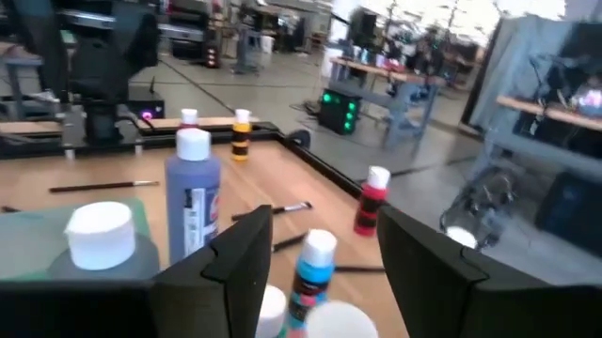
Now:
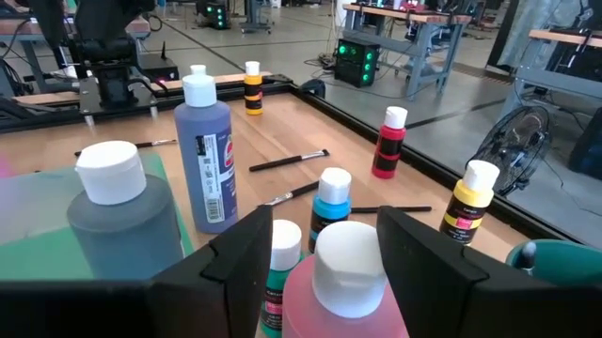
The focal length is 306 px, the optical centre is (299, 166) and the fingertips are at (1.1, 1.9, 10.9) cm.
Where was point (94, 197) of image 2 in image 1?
[80, 261]
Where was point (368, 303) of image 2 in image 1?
out of view
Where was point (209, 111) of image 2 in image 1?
[201, 165]
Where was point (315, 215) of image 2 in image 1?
[298, 277]
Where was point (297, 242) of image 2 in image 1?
[281, 311]
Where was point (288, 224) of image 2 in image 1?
[273, 291]
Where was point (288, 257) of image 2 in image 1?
[271, 326]
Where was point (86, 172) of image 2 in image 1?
[75, 236]
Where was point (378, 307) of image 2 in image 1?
out of view
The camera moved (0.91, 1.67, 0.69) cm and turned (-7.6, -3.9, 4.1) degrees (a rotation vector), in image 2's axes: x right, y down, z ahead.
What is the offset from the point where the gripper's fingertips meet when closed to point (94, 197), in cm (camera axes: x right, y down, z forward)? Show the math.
Match in image 1: (80, 261)
Lens distortion: small
With the camera's turn undone = (80, 261) rotated by (7.6, 3.9, -4.1) degrees = (122, 228)
Disparity in y = 228 − 197 = 31 px
Pixels from centre = 228 − 166 = 62 px
Depth = (focal length × move down − pixels from centre × move ahead) / disparity = (306 × 1.67 − 62 × 0.69) / 31 = (511.02 − 42.78) / 31 = 468.24 / 31 = 15.1 cm
Right of the camera = (x − centre x) × depth / focal length = (94 − 299) × 15.1 / 306 = -10.1 cm
Down from the camera = (y − centre y) × depth / focal length = (197 − 166) × 15.1 / 306 = 1.5 cm
From the fingertips = (right, down, depth) − fingertips = (-10.1, 1.5, 15.1) − (1.1, 1.9, 10.9) = (-11.2, -0.4, 4.2) cm
Between the fingers? no
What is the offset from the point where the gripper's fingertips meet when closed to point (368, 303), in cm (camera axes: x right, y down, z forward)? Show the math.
Match in image 1: out of view, so can't triangulate
Estimated depth ≈ 10.5 cm
Right of the camera = (x − centre x) × depth / focal length = (368 − 299) × 10.5 / 306 = 2.4 cm
Down from the camera = (y − centre y) × depth / focal length = (303 − 166) × 10.5 / 306 = 4.7 cm
From the fingertips = (right, down, depth) − fingertips = (2.4, 4.7, 10.5) − (1.1, 1.9, 10.9) = (1.3, 2.8, -0.4) cm
Between the fingers? no
